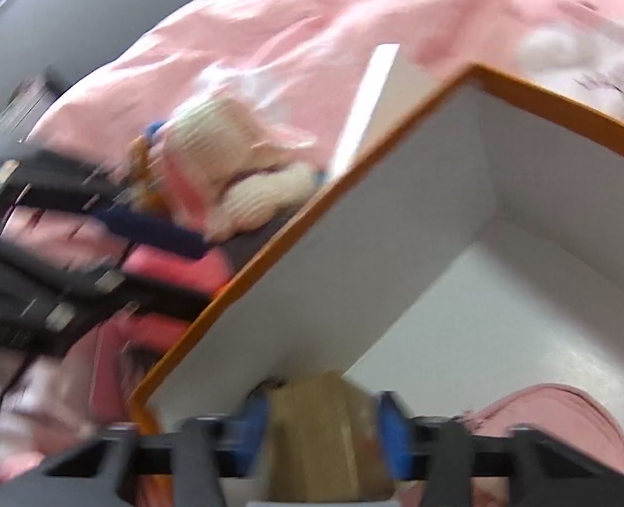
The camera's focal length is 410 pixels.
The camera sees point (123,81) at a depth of 13.7 inches.
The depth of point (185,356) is 6.3 inches.
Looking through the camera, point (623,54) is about 8.9 inches away.
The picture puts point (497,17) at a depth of 11.8 inches.
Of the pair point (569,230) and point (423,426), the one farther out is point (569,230).
